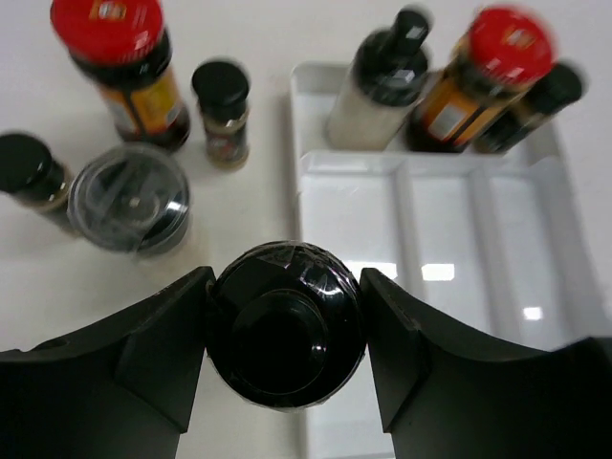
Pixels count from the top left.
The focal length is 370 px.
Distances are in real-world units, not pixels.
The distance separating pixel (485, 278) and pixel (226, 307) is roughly 29.8cm.
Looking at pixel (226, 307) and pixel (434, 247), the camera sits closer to pixel (226, 307).
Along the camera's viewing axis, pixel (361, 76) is 28.0cm out.
